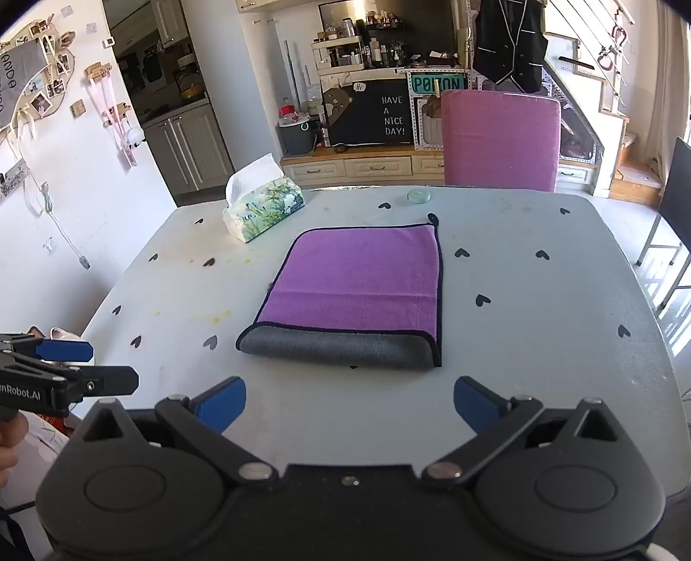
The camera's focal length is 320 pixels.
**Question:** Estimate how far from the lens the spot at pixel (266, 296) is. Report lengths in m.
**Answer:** 0.546m

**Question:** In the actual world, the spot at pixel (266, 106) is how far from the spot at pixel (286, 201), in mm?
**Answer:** 1777mm

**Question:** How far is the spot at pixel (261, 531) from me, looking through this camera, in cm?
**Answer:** 4.1cm

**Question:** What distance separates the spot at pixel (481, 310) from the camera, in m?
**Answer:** 0.456m

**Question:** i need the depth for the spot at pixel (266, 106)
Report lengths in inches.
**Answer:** 76.4in

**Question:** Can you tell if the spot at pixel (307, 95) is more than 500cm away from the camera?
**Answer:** Nope

